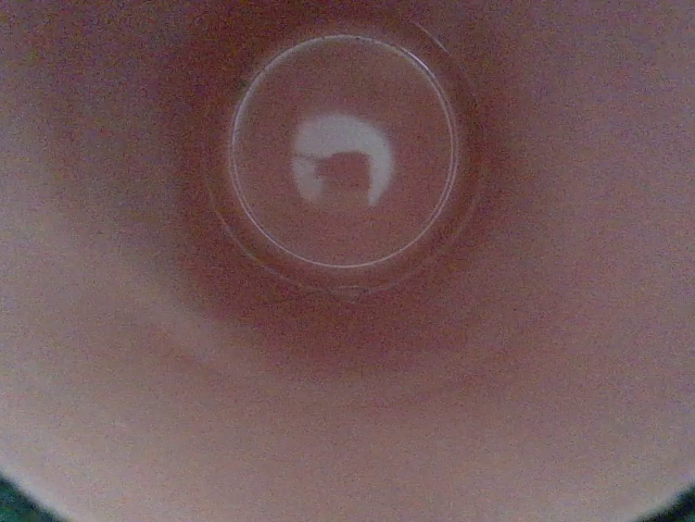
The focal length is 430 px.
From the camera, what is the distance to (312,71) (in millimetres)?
133

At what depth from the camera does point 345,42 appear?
133 millimetres

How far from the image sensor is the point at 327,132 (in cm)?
13.5

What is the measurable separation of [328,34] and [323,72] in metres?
0.012

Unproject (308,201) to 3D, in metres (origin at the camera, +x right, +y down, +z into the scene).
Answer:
(-0.011, -0.019, 0.137)

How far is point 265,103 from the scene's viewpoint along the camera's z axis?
13.0 cm

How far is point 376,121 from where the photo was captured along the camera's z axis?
0.441ft

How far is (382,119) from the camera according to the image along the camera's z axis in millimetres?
134

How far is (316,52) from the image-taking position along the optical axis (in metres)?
0.133

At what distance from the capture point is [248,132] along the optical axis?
0.130 m

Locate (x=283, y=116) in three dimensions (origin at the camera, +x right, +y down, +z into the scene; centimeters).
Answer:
(-1.8, -4.5, 13.2)

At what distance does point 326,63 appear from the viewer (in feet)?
0.436

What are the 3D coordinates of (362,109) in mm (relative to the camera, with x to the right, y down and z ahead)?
(6, -48, 134)
